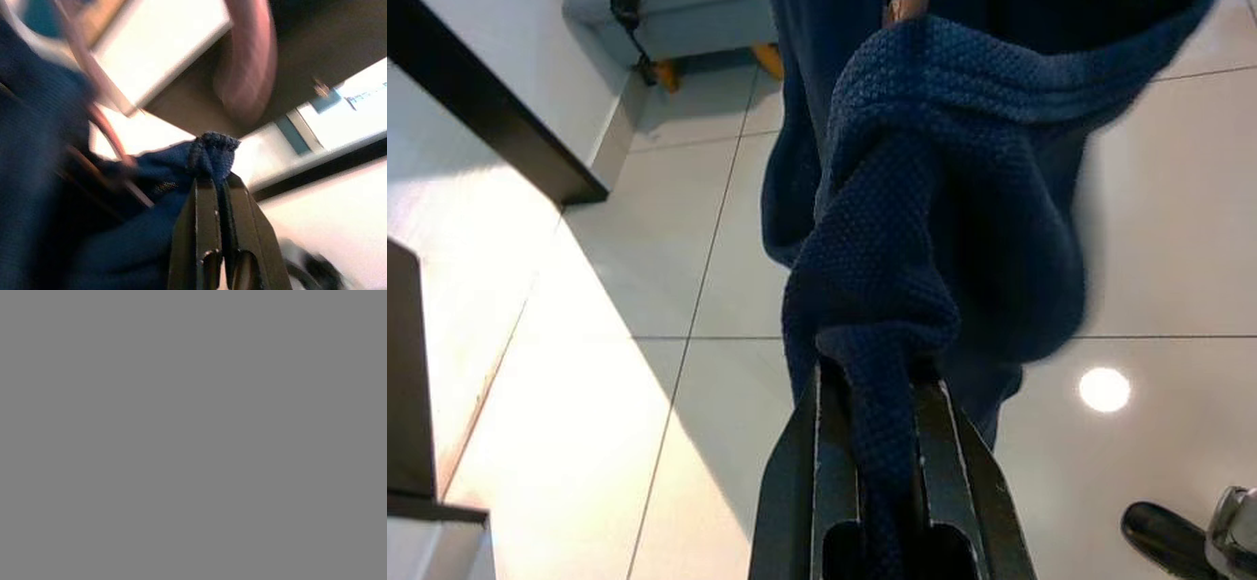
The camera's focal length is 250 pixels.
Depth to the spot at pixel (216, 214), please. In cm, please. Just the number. 7.8
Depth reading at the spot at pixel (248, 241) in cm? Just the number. 7.1
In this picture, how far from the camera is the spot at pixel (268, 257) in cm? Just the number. 6.9
